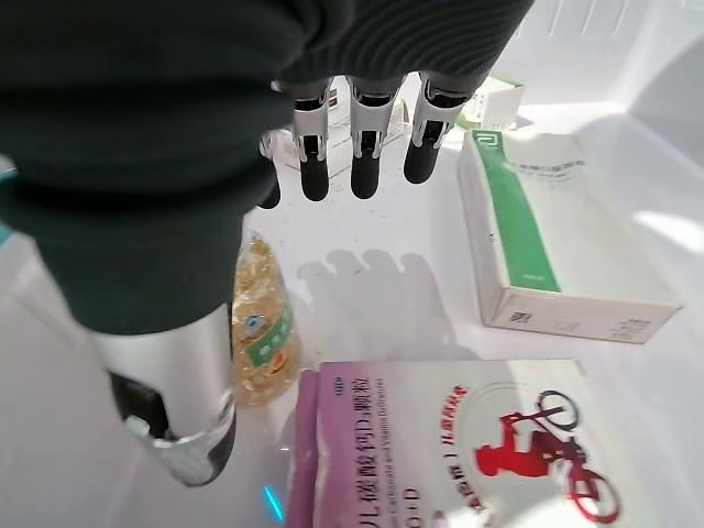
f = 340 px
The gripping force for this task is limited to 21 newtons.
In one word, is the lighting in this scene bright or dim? Bright
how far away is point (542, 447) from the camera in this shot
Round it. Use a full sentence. The distance from the camera to point (542, 447) comes out to 5 inches.
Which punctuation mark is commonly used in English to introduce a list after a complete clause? A colon
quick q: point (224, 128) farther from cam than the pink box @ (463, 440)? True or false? False.
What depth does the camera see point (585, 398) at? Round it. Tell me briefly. The distance from the camera to point (585, 398) is 6 inches.
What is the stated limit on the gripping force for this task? The gripping force is limited to 21 newtons.
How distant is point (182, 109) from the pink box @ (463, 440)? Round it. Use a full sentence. Between the pink box @ (463, 440) and point (182, 109), the distance is 6 inches.
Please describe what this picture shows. A robotic hand with dark and silver fingers is positioned above a white container holding several boxes and a clear package with yellowish contents.
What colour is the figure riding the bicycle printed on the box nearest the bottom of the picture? Mainly red
